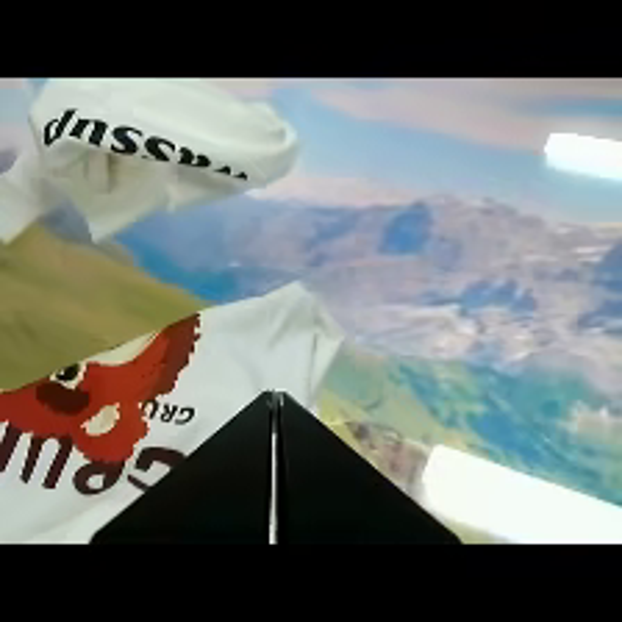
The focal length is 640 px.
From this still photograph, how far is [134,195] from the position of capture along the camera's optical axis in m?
0.726

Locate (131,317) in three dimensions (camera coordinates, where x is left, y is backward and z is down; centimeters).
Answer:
(14.0, -64.8, -2.5)

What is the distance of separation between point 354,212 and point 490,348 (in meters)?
0.215

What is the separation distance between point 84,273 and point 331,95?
37.8 centimetres

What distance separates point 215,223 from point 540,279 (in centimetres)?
33.8

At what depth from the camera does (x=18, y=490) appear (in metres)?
0.521

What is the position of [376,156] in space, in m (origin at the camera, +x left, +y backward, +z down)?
(-0.120, -0.719, -0.210)

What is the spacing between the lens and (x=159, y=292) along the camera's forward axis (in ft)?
2.175

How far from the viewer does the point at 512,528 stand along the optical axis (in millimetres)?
458

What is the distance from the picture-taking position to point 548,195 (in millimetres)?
640

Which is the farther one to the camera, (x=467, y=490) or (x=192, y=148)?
(x=192, y=148)

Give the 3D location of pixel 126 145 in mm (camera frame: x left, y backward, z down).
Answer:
(146, -646, -200)

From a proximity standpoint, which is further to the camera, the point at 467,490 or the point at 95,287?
the point at 95,287

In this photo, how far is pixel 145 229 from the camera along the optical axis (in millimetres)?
719

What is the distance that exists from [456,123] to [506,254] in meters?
0.205

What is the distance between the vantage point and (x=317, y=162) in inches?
28.81

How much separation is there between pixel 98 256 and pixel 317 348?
0.949 feet

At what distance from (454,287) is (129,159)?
0.373 metres

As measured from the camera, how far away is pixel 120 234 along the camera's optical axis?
2.374 ft

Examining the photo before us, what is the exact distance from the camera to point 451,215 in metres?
0.648

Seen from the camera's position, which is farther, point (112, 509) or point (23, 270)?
point (23, 270)
